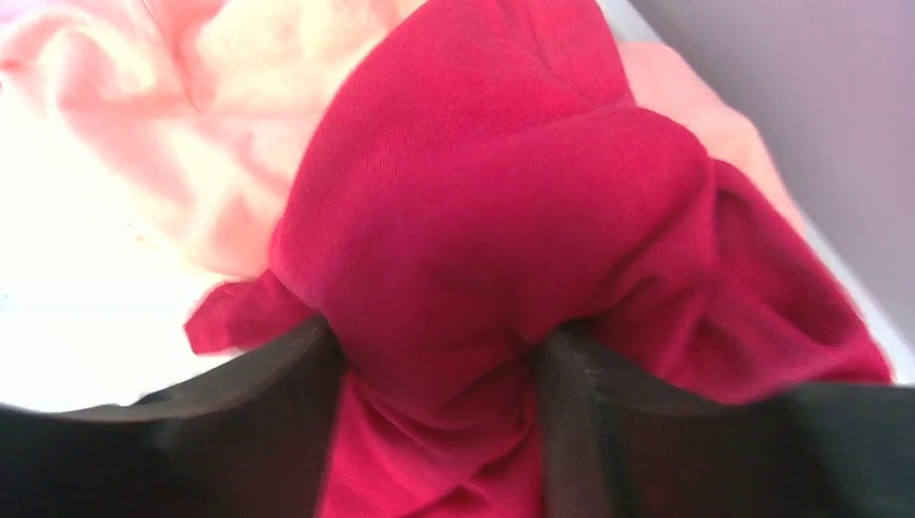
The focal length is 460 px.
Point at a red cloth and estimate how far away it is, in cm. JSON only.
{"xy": [509, 207], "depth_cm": 10.2}
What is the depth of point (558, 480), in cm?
9.5
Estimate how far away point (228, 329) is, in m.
0.134
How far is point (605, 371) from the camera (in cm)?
8.6
